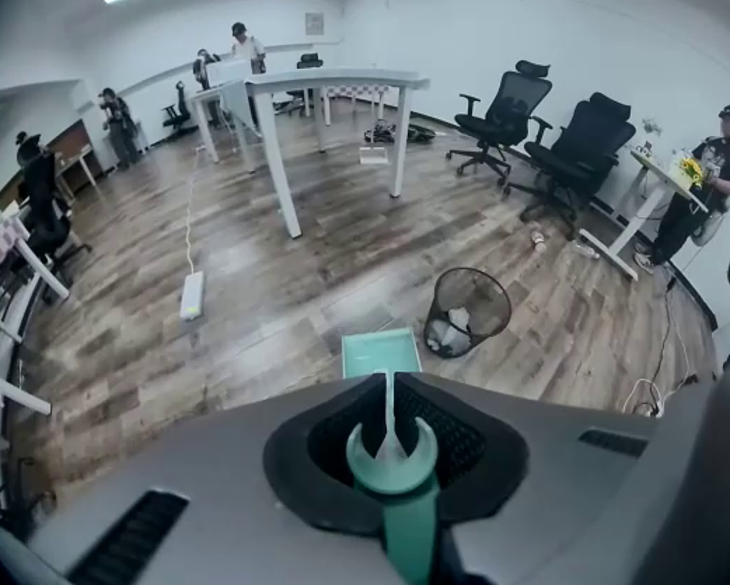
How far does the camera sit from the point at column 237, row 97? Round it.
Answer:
0.63 metres
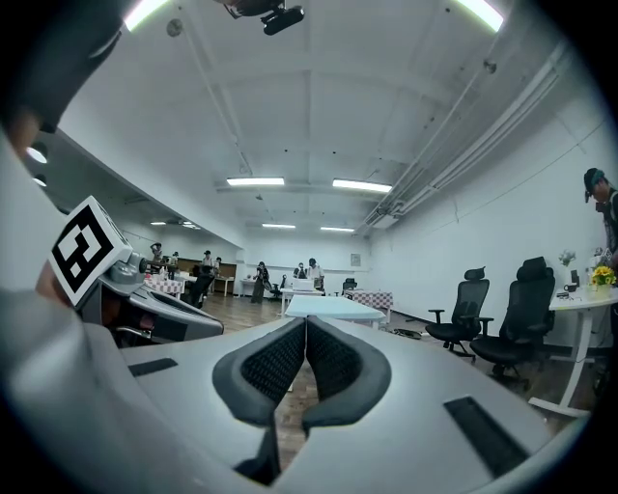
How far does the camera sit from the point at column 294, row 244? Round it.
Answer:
5.99 metres
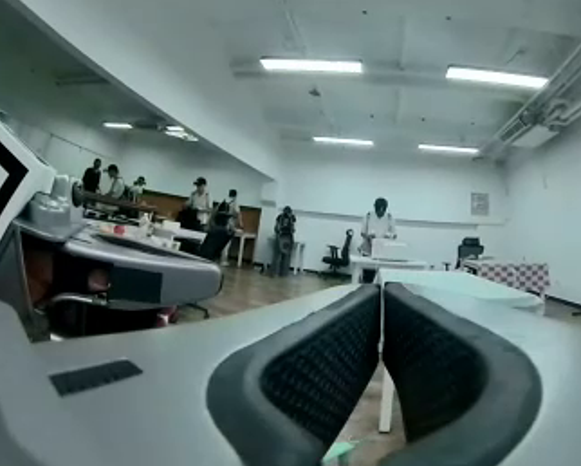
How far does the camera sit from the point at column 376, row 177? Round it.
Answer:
5.78 metres
